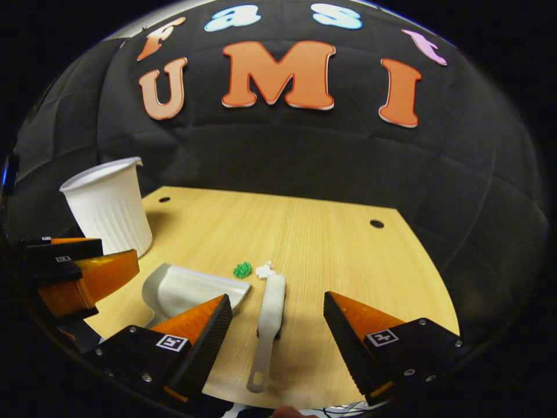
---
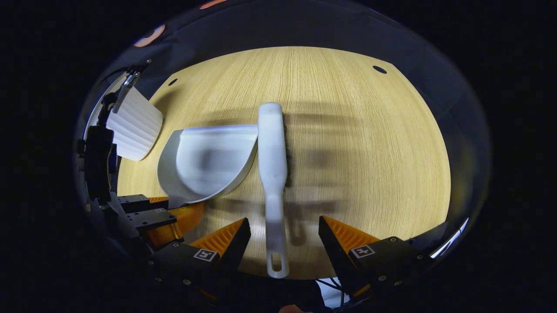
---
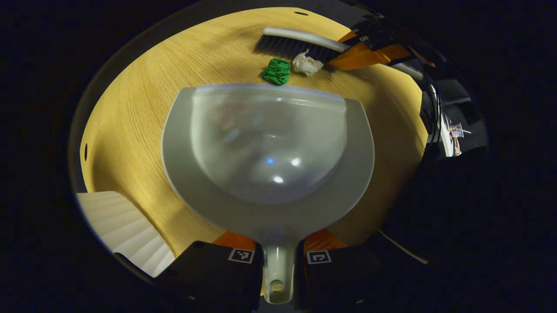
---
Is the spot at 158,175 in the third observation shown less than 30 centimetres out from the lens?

Yes.

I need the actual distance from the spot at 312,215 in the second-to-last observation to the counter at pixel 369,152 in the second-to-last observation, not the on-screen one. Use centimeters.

Best guess: 14 centimetres.

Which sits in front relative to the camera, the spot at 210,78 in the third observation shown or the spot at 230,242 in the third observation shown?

Going with the spot at 230,242 in the third observation shown.

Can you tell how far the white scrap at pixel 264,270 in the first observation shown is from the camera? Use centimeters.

Roughly 37 centimetres.

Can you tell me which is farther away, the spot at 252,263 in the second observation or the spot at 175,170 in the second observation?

The spot at 175,170 in the second observation.

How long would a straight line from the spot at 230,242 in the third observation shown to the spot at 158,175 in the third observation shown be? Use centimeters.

It's about 15 centimetres.

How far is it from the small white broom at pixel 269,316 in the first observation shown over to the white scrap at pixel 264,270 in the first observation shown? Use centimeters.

Roughly 14 centimetres.

